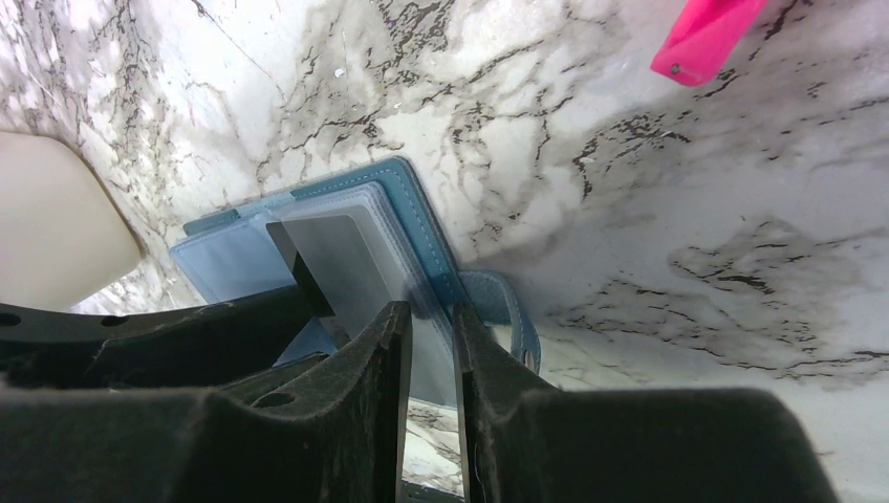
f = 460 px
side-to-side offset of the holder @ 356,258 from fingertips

The TCP must translate sideways to align with the holder @ 356,258, by 2.6 centimetres left.

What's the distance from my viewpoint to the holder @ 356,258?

Along the camera's viewing axis, the holder @ 356,258 is 15.9 centimetres out.

